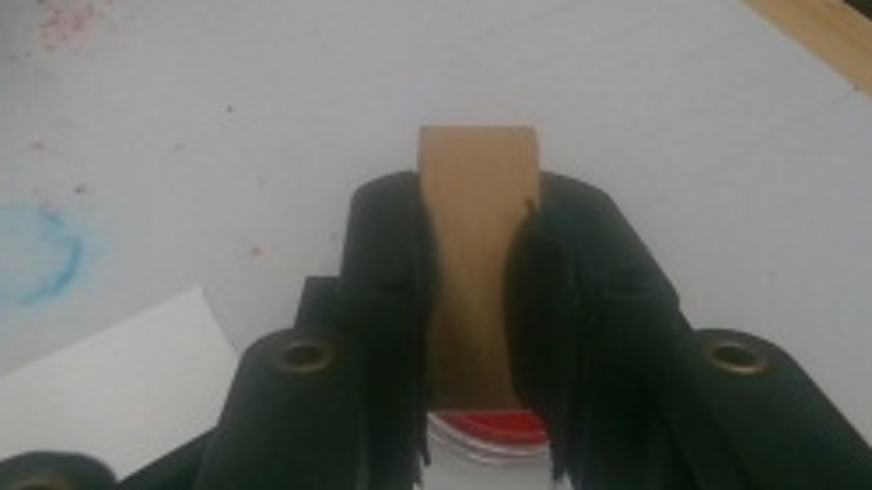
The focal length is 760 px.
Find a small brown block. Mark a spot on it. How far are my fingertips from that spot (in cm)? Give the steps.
Where the fingertips would meet: at (472, 261), depth ≈ 11.2 cm
Small brown block: at (478, 225), depth ≈ 9.9 cm
Ahead = object depth - fingertip depth = 9.9 - 11.2 = -1.3 cm
Right of the fingertips ≈ 0.0 cm
Down from the fingertips ≈ -0.5 cm
Distance = √(ahead² + right² + down²) = √((-1.3)² + 0.0² + (-0.5)²) = 1.4 cm
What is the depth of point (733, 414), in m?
0.06
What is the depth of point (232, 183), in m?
0.30
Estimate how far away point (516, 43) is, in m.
0.38
